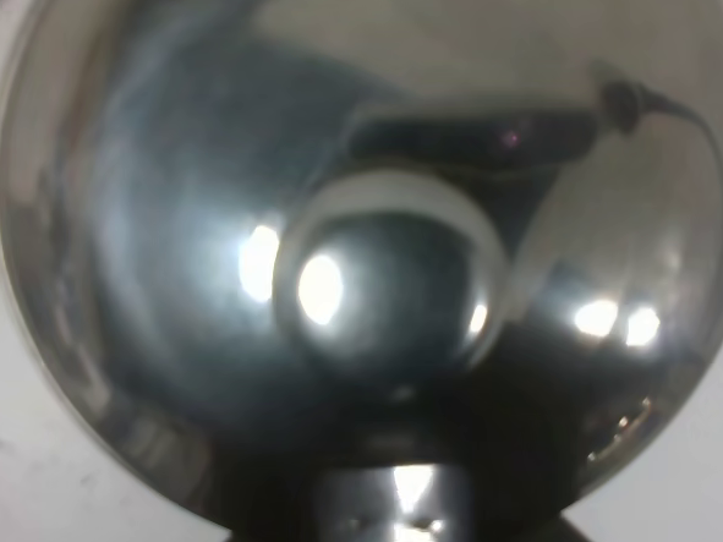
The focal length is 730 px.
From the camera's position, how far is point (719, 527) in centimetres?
22.1

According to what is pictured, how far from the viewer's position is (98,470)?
0.686 ft

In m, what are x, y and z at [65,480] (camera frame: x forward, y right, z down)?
(0.209, -0.084, 0.059)

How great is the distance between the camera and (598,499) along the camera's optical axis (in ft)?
0.714

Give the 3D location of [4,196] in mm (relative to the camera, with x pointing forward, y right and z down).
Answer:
(192, -93, -19)

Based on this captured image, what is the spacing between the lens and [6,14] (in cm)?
18.9

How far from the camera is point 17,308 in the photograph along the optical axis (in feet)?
0.646

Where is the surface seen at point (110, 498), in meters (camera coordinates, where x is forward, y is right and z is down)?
(0.211, -0.071, 0.065)

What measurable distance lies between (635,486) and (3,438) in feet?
0.593

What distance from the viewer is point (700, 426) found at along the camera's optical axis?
21.5 cm

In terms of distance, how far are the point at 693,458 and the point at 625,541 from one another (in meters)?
0.031

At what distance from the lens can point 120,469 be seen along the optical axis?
0.208 m

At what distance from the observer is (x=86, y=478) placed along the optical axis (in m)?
0.209

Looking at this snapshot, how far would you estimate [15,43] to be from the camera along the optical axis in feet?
0.619

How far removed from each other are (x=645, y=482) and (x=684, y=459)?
13 millimetres

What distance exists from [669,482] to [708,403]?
1.02 inches
